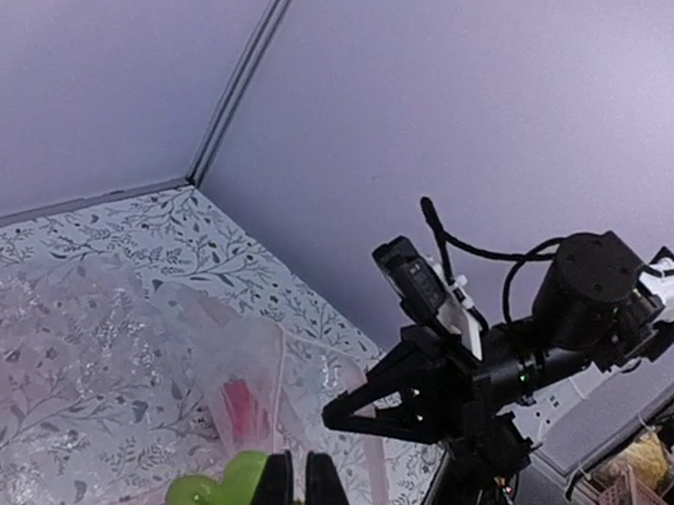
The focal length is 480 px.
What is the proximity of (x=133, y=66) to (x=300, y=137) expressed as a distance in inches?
13.96

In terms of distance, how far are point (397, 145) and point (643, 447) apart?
872mm

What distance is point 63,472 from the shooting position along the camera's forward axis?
1.283 feet

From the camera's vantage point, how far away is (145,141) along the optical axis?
31.54 inches

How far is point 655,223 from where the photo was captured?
2.181 ft

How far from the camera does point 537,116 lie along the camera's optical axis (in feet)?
2.329

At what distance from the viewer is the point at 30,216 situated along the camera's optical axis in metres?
0.625

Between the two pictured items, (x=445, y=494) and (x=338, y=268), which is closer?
(x=445, y=494)

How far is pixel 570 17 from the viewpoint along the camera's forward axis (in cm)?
64.3

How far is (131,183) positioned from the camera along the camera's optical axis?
0.847 m

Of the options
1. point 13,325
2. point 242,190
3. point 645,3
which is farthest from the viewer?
point 242,190

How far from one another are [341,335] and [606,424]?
0.544 meters

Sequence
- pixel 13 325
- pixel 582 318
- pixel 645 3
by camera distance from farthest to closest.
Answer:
pixel 645 3 > pixel 13 325 > pixel 582 318

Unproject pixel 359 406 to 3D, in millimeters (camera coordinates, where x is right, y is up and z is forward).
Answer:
(16, -104, 310)

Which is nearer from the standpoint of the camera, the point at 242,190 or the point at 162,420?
the point at 162,420

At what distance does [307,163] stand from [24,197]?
519mm

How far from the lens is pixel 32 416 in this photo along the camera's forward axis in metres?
0.414

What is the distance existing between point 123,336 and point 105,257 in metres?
0.154

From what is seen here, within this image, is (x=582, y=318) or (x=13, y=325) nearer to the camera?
(x=582, y=318)

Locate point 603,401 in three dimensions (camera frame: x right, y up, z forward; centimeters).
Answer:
(50.1, -27.9, 77.1)

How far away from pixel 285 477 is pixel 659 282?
0.454 m

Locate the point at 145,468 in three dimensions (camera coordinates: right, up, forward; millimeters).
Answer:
(-202, -237, 451)

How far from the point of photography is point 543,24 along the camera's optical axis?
66.5cm
